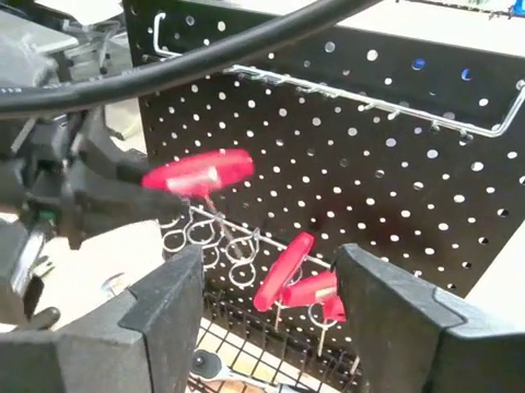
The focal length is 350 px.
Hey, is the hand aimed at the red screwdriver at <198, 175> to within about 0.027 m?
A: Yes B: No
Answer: B: No
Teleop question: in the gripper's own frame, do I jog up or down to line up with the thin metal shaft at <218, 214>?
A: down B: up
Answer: A: down
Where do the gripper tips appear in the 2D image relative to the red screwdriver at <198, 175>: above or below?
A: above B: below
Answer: B: below
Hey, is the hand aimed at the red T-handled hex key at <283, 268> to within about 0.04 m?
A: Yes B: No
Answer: B: No
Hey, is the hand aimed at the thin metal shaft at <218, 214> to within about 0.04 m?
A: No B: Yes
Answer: A: No
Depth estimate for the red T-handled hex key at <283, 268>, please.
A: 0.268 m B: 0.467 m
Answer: A: 0.268 m
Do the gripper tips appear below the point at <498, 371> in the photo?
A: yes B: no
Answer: B: no
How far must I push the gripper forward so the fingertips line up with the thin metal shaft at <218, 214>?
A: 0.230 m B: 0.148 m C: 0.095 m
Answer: A: 0.230 m
